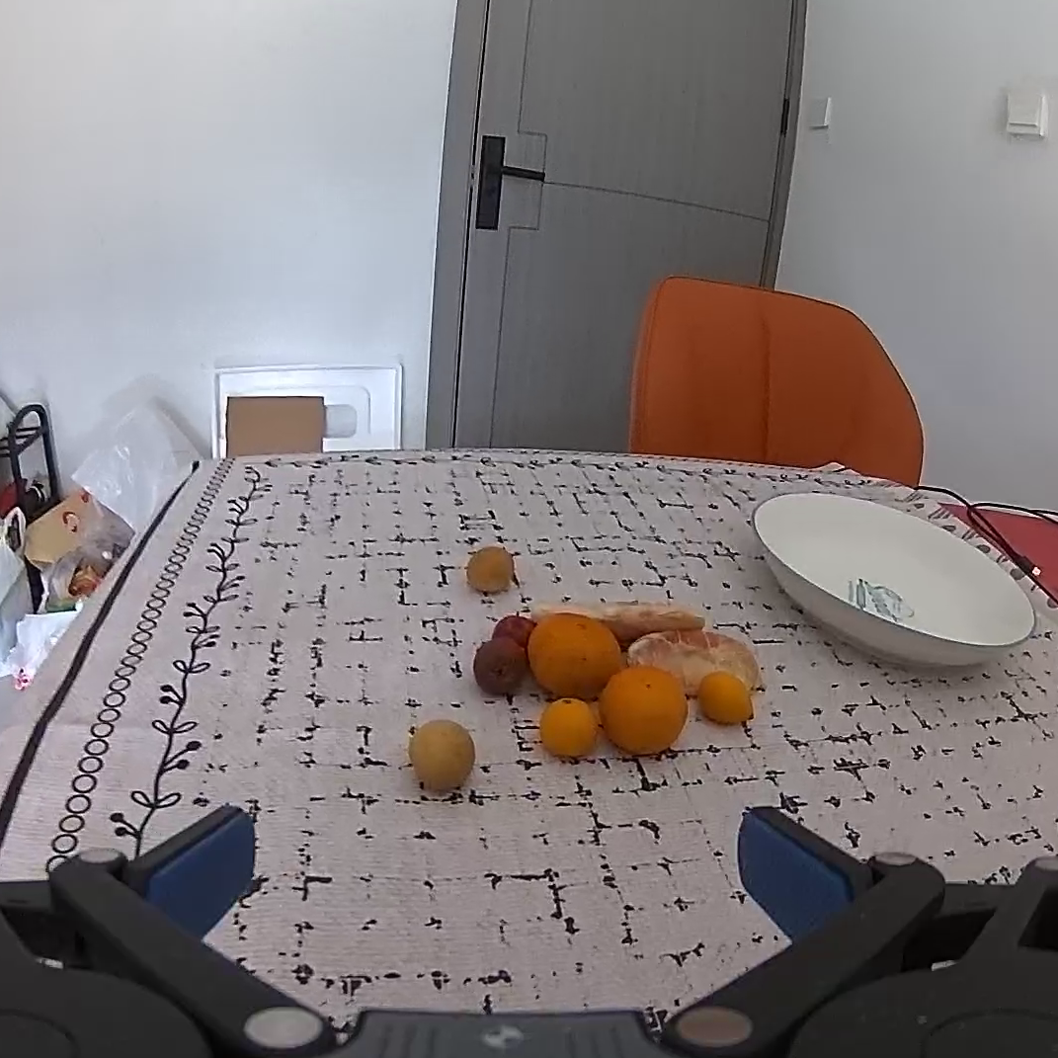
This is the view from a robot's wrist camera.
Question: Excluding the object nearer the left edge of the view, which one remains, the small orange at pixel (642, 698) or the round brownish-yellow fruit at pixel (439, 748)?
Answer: the small orange

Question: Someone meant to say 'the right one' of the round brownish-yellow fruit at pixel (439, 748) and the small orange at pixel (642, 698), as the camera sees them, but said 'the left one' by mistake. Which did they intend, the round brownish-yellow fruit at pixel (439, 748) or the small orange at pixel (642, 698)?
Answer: the small orange

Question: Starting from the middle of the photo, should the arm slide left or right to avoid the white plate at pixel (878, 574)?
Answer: left

